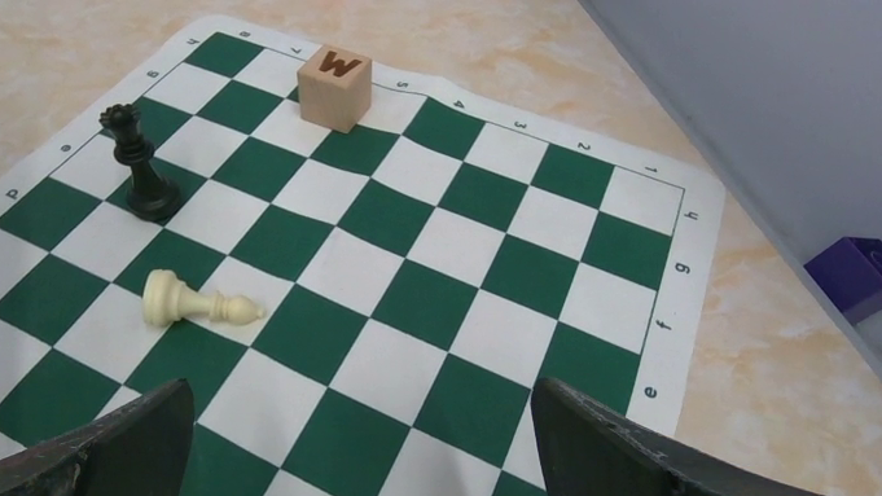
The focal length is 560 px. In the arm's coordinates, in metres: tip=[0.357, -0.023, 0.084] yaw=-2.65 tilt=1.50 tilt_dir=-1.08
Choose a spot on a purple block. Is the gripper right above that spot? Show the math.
Purple block: pixel (864, 273)
Going straight down, the gripper lands at: (365, 480)
Gap right in the image ~ 0.243 m
Gap up in the image ~ 0.105 m
Image right, in the arm's axes = (cos(yaw), sin(yaw)) = (cos(-2.65), sin(-2.65)) = (-0.882, -0.472)
Image up, in the arm's axes = (-sin(yaw), cos(yaw)) = (0.472, -0.882)
Move = gap right * image right + gap up * image up = 0.243 * (-0.882, -0.472) + 0.105 * (0.472, -0.882) = (-0.165, -0.207) m
Target = tip + move = (0.357, -0.023) + (-0.165, -0.207) = (0.192, -0.230) m
Distance to move = sqrt((-0.165)**2 + (-0.207)**2) = 0.265 m
Lined up (within 0.02 m)? 0.265 >= 0.02, so no
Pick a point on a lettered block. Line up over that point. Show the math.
Lettered block: pixel (333, 90)
Going straight down, the gripper lands at: (365, 480)
Gap right in the image ~ -0.020 m
Gap up in the image ~ 0.193 m
Image right, in the arm's axes = (cos(yaw), sin(yaw)) = (cos(-2.65), sin(-2.65)) = (-0.882, -0.472)
Image up, in the arm's axes = (-sin(yaw), cos(yaw)) = (0.472, -0.882)
Move = gap right * image right + gap up * image up = -0.020 * (-0.882, -0.472) + 0.193 * (0.472, -0.882) = (0.109, -0.161) m
Target = tip + move = (0.357, -0.023) + (0.109, -0.161) = (0.466, -0.184) m
Distance to move = sqrt(0.109**2 + (-0.161)**2) = 0.194 m
Lined up before the move (within 0.02 m)? 0.194 >= 0.02, so no
